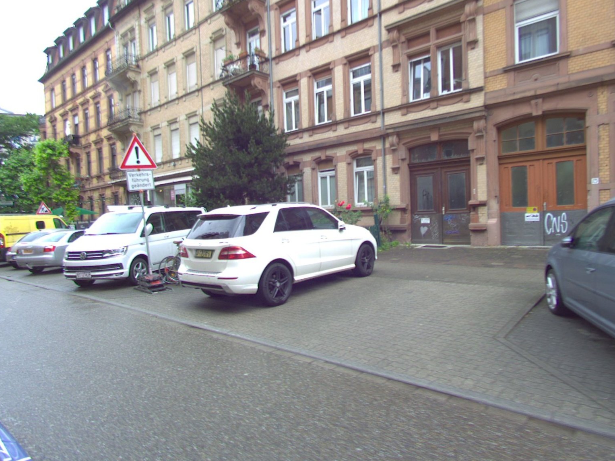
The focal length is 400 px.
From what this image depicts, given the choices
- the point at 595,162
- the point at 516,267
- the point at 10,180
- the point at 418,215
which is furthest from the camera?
the point at 10,180

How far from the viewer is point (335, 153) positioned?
16.9 meters

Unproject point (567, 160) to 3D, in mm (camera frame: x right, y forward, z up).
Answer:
(7680, 11811, 2012)

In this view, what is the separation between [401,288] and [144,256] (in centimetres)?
626

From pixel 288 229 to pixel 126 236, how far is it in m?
4.93

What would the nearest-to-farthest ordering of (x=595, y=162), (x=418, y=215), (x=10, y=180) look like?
(x=595, y=162) → (x=418, y=215) → (x=10, y=180)

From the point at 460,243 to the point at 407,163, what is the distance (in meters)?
3.40

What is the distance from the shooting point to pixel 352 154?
16383 millimetres

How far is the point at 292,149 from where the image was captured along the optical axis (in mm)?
18402

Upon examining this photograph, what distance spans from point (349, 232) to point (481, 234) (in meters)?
6.47

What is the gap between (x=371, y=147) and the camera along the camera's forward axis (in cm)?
1579

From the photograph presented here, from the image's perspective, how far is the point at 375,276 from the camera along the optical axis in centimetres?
916

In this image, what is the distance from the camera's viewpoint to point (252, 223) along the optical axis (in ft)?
22.2

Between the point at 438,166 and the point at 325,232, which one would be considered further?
the point at 438,166

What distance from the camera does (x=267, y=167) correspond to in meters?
16.0

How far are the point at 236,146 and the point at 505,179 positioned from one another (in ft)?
34.9

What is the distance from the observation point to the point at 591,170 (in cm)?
1115

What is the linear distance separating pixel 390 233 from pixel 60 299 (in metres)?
10.7

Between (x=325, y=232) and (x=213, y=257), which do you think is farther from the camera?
(x=325, y=232)

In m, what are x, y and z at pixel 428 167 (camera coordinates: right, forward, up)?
(4.37, 14.47, 2.23)

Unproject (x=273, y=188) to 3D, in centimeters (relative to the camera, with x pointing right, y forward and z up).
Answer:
(-138, 1652, 168)

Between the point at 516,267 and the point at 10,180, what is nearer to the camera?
the point at 516,267

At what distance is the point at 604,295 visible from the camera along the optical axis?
4169 millimetres
